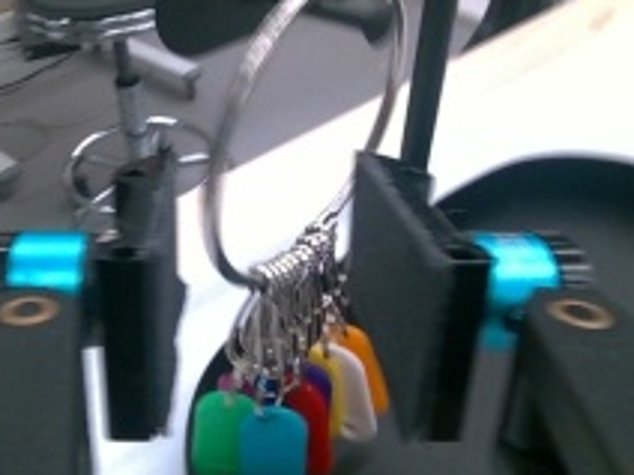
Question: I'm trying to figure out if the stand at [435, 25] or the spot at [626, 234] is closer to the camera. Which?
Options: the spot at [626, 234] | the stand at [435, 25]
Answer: the stand at [435, 25]

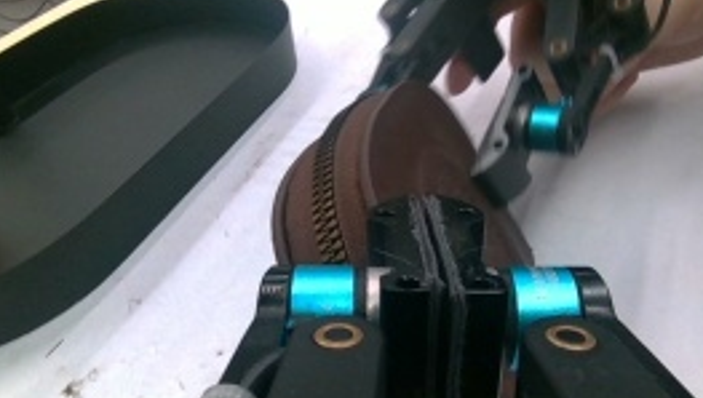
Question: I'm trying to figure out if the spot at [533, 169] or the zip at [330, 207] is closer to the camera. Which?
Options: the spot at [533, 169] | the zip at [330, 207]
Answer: the zip at [330, 207]

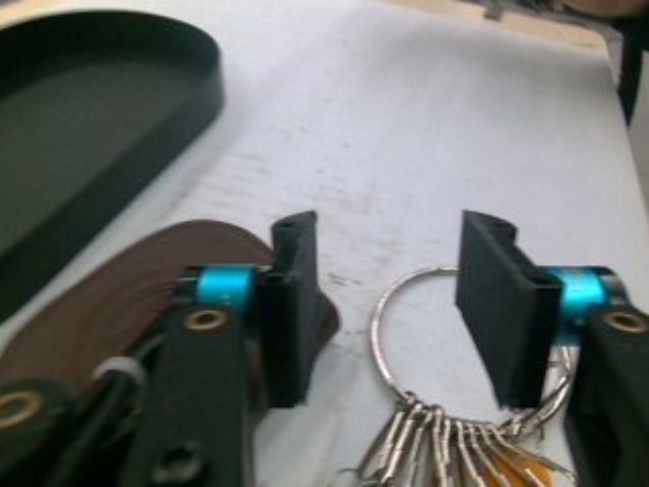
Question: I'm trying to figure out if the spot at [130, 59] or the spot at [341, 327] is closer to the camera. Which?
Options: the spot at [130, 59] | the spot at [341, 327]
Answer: the spot at [341, 327]

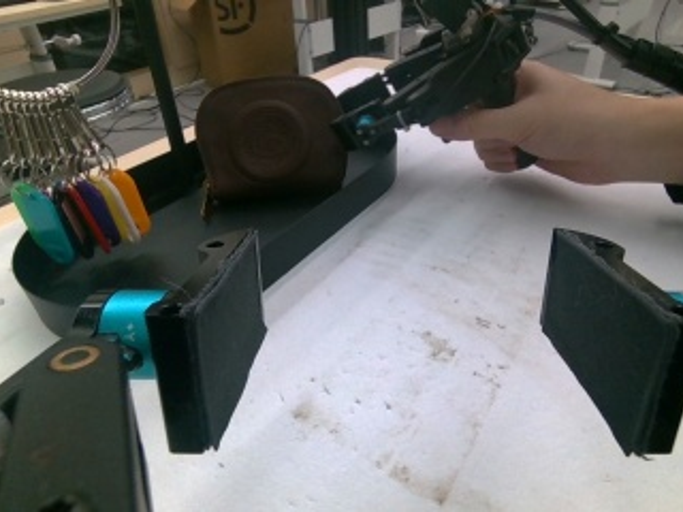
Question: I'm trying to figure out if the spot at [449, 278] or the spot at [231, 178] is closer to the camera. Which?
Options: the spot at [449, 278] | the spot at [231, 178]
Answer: the spot at [449, 278]

